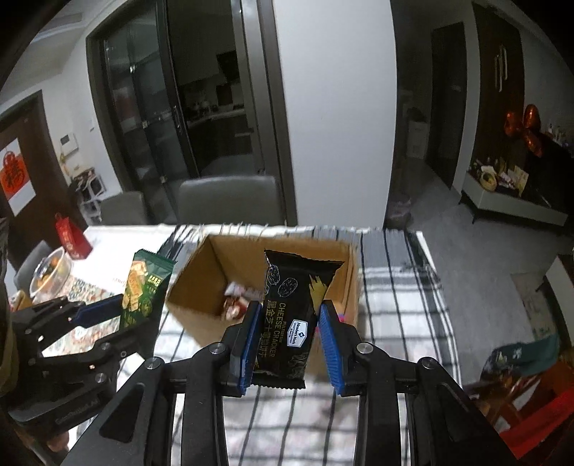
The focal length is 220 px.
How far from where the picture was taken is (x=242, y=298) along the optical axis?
388 millimetres

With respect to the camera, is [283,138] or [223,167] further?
[223,167]

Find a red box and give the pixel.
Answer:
(72,238)

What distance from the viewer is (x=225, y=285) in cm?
40.8

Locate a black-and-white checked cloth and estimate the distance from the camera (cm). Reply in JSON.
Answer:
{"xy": [395, 294], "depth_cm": 39.3}

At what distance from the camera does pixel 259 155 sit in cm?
149.9

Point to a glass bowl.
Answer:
(50, 272)

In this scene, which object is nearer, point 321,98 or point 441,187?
point 321,98

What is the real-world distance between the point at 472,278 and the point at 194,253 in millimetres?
1696

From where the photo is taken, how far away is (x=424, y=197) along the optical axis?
6.447 feet

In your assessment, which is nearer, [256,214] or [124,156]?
[256,214]

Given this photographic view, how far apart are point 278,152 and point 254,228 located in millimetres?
880

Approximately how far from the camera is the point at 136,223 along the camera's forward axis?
710 mm

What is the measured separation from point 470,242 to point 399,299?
1.684 meters

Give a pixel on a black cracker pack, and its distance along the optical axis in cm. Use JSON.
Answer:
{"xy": [291, 323], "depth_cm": 11.4}

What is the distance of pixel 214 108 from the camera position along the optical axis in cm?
300.4

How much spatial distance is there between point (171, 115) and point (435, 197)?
252.8cm

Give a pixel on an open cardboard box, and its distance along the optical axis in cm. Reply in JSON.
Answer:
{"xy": [201, 287], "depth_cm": 32.8}

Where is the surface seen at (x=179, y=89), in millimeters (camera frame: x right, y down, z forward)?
(-749, -1063, 1072)

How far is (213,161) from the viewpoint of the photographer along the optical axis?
3151 mm

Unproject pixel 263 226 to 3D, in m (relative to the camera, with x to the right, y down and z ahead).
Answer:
(-0.078, -0.060, 0.630)

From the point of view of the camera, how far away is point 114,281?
0.492m
